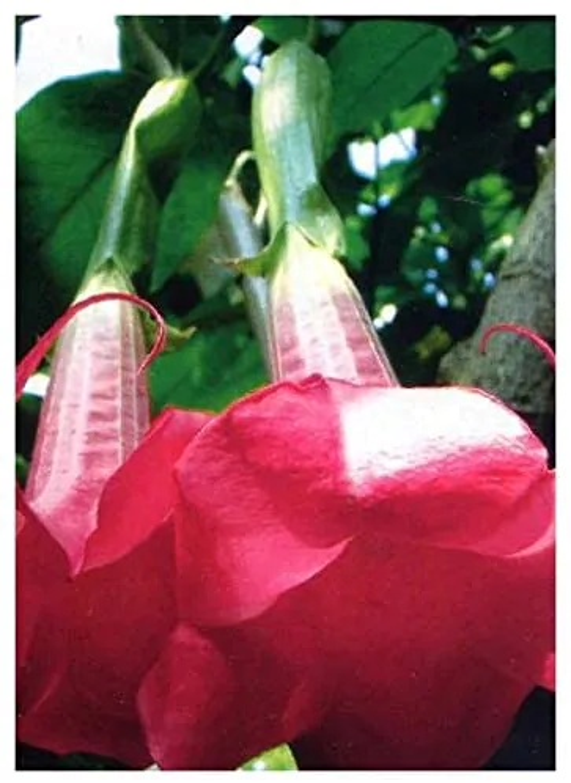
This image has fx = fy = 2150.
depth check: the large green leaf seen at (63, 187) vs the flower petal seen at (343, 486), which is farther

large green leaf

For my lab report, what is the width of the ribbed flower tube seen at (88, 415) in cm? Number only.

3.2

The ribbed flower tube seen at (88, 415) — depth in cm? Number only.

66.7

gripper aperture needed for the green calyx seen at (296, 143) in cm? Number only.

2.6

Checking: how far is the green calyx seen at (296, 143) from my camera right now in cm? Number only.

76.4

